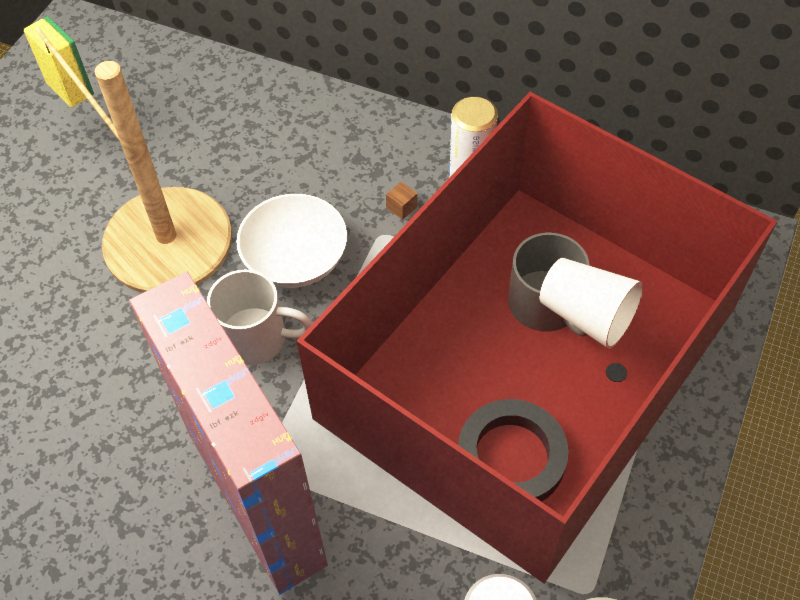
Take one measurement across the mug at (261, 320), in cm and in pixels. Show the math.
Real span ≈ 10.2 cm
Endpoints: (227, 274), (281, 347)
Span in pixels = √((281 - 227)² + (347 - 274)²) = 91 px
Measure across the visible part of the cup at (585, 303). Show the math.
Real span ≈ 6.2 cm
Endpoints: (575, 325), (603, 270)
Span in pixels = √((603 - 575)² + (325 - 270)²) = 62 px
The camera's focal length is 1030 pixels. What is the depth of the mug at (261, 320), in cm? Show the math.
Depth = focal length · real span / span in pixels = 1030 · 10.2 / 91 = 115.5 cm
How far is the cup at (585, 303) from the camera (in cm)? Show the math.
Depth = focal length · real span / span in pixels = 1030 · 6.2 / 62 = 103.0 cm
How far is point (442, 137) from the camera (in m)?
1.331
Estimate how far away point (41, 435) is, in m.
1.113
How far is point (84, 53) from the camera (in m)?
1.424
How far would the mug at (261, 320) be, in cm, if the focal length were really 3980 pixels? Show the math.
Depth = focal length · real span / span in pixels = 3980 · 10.2 / 91 = 446.1 cm
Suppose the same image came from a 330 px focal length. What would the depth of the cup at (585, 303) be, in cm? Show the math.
Depth = focal length · real span / span in pixels = 330 · 6.2 / 62 = 33.0 cm
